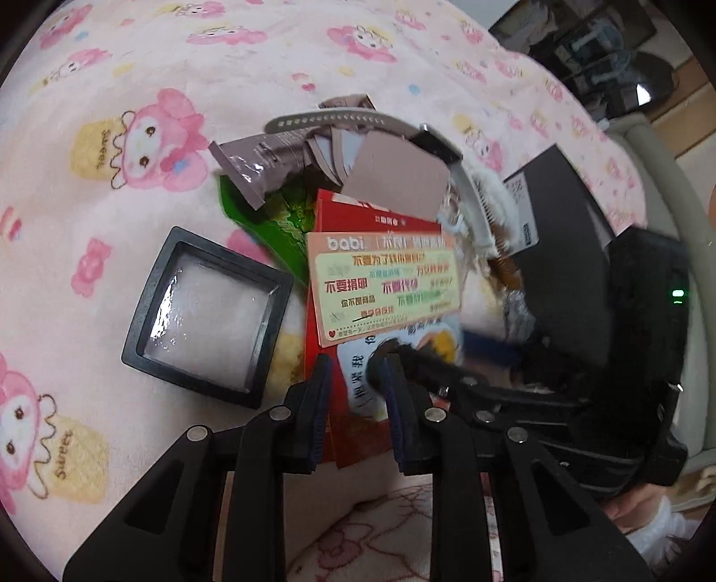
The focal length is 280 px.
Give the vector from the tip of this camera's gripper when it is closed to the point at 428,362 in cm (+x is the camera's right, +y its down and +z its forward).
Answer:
(3.8, 0.3, 0.9)

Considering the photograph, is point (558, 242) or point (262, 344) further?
point (558, 242)

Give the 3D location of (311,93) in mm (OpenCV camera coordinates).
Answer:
(-39, -169, 188)

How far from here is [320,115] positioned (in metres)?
0.146

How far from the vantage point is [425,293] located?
17.2 cm

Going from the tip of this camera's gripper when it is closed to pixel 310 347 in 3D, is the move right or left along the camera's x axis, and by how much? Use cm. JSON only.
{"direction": "left", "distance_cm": 2.3}

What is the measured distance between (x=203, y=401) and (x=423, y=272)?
0.146 meters

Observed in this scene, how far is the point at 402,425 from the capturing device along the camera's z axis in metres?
0.079

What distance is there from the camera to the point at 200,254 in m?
0.121

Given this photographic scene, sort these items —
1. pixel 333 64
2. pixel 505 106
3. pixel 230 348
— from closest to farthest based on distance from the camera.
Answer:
1. pixel 230 348
2. pixel 333 64
3. pixel 505 106

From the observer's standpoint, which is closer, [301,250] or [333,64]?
[301,250]

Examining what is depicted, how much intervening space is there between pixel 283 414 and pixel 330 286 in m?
0.076

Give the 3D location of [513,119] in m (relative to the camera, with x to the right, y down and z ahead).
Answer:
(0.358, -0.390, 0.461)

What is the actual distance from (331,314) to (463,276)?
12.3 centimetres

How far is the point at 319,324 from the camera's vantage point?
0.450 feet

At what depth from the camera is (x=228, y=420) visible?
0.363ft

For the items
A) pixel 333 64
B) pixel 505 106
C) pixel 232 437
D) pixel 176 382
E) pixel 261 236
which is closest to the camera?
pixel 232 437

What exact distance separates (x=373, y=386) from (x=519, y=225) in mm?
243

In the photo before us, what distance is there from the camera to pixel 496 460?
64 mm

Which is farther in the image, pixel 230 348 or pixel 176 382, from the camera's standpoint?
pixel 230 348

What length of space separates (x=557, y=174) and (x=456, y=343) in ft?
0.727

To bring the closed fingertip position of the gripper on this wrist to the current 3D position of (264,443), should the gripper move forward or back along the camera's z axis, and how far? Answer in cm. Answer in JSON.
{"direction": "back", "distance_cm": 6.5}

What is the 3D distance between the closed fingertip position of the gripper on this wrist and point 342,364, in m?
0.012

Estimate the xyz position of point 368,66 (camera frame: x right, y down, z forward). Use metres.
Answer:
(0.013, -0.249, 0.230)

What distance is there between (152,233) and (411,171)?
0.554 ft

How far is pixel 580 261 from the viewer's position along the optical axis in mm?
185

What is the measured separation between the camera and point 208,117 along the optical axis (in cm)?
13.7
